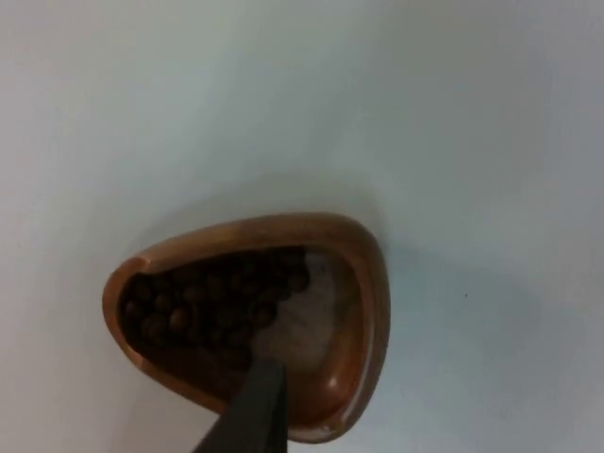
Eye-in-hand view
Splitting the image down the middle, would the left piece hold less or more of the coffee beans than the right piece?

more

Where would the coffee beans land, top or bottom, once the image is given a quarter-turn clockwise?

top

